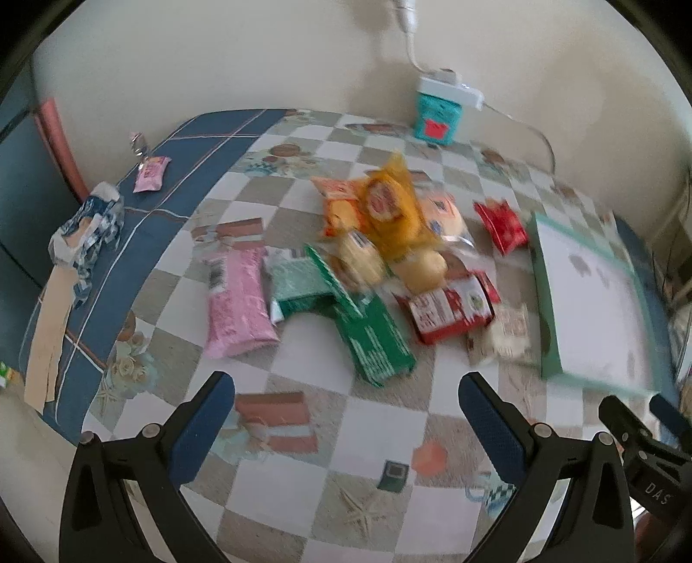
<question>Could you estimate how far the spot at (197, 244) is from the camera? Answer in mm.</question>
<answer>272 millimeters</answer>
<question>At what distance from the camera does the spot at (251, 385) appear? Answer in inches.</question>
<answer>7.9 inches</answer>
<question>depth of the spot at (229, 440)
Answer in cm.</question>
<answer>17.5 centimeters</answer>
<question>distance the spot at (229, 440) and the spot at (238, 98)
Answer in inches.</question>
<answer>26.5 inches</answer>
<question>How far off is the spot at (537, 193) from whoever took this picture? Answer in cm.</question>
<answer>37.3 centimeters</answer>
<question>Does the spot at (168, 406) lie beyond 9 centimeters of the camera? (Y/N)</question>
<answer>Y</answer>
